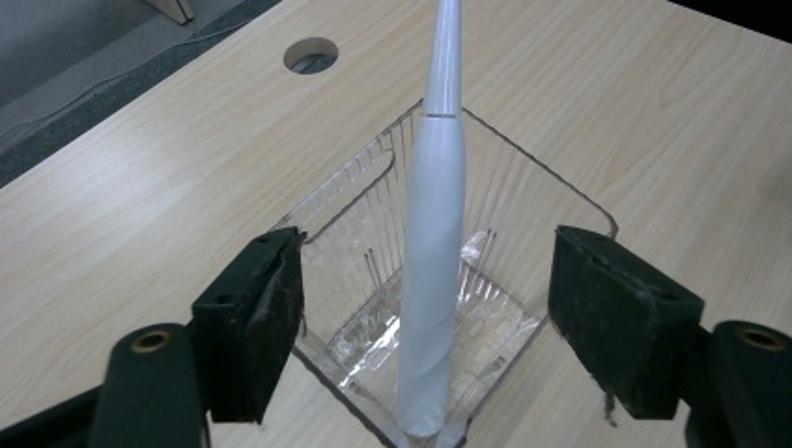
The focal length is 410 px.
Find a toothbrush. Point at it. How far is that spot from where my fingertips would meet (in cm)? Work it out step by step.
Where the fingertips would meet: at (430, 251), depth ≈ 11.4 cm
Toothbrush: at (436, 187), depth ≈ 15.1 cm
Forward = object depth - fingertip depth = 15.1 - 11.4 = 3.7 cm
Right of the fingertips ≈ 0.5 cm
Down from the fingertips ≈ -2.1 cm
Distance = sqrt(forward^2 + right^2 + down^2) = sqrt(3.7^2 + 0.5^2 + (-2.1)^2) = 4.3 cm
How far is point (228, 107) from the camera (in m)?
0.335
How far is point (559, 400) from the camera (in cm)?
21.7
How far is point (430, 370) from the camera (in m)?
0.177
